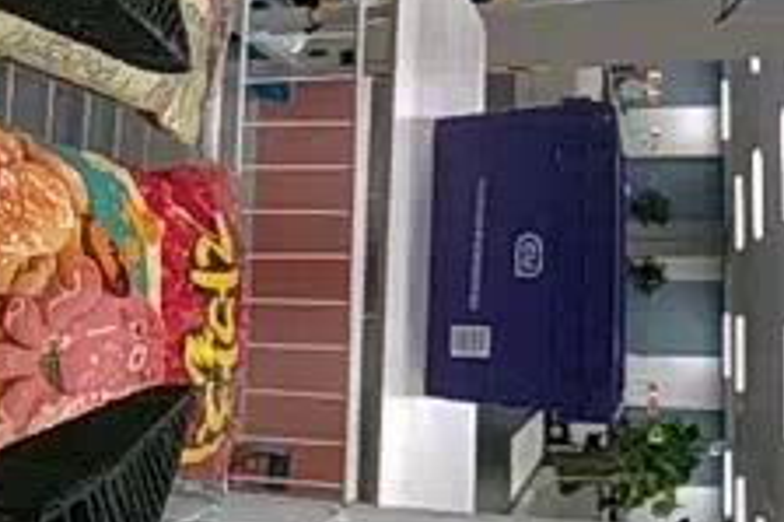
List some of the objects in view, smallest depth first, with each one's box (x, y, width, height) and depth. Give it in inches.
dark blue box: [427, 102, 199, 318]; 51.1 in
green potted plant: [550, 420, 154, 95]; 336.3 in
green potted plant: [630, 186, 42, 42]; 386.4 in

